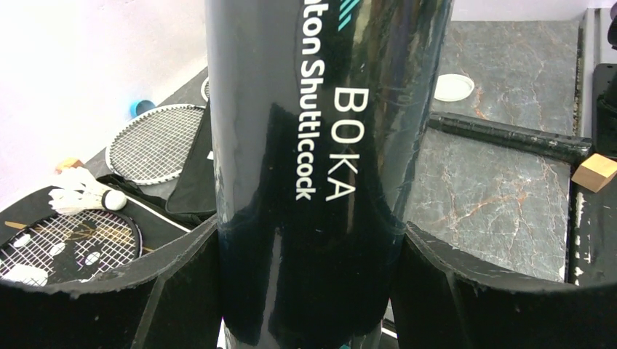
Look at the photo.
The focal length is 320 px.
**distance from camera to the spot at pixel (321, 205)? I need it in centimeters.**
About 7.8 cm.

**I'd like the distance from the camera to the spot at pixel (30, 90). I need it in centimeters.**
About 50.0 cm.

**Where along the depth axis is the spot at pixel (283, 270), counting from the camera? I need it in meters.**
About 0.087 m.

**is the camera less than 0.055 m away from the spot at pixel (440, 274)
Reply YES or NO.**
NO.

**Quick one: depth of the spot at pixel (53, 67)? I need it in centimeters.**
About 51.8 cm.

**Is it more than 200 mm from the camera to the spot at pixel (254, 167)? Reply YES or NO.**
NO.

